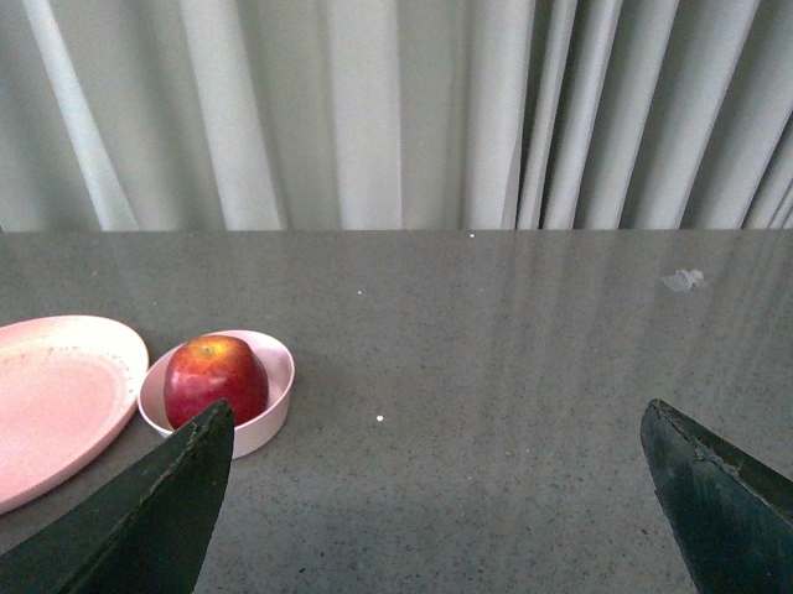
> Are my finger tips less than 12 centimeters off from the apple? True or false?
false
